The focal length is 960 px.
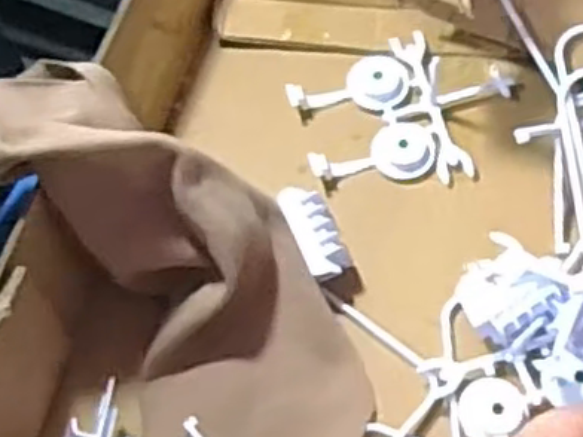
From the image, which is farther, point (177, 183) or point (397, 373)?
point (397, 373)

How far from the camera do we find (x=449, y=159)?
25.42 inches

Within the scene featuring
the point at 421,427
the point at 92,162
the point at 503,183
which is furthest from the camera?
the point at 503,183

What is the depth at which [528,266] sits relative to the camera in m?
0.57

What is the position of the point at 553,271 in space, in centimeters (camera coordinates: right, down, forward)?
(15.4, 3.1, 56.5)

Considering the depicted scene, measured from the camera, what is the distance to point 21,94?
53.3 cm

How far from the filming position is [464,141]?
654 mm

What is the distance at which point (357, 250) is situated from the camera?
2.081 ft

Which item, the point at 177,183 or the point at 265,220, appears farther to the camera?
the point at 265,220

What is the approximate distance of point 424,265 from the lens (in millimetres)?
626

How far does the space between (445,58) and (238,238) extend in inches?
8.88

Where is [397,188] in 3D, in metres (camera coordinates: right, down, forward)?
(0.071, -0.020, 0.645)

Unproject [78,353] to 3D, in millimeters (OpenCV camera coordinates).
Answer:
(-135, 85, 610)

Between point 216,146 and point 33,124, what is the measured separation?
0.18 metres

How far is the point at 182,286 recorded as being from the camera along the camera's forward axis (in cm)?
58.7

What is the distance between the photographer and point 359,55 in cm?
68.7

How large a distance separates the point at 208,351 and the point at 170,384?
0.03 m

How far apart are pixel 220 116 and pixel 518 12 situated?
215mm

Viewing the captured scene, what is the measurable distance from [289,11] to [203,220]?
219mm

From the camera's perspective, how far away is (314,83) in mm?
682

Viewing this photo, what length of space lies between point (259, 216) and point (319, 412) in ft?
0.41

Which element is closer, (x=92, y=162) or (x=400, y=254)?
(x=92, y=162)

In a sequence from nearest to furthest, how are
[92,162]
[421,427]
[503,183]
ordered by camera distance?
[92,162] → [421,427] → [503,183]
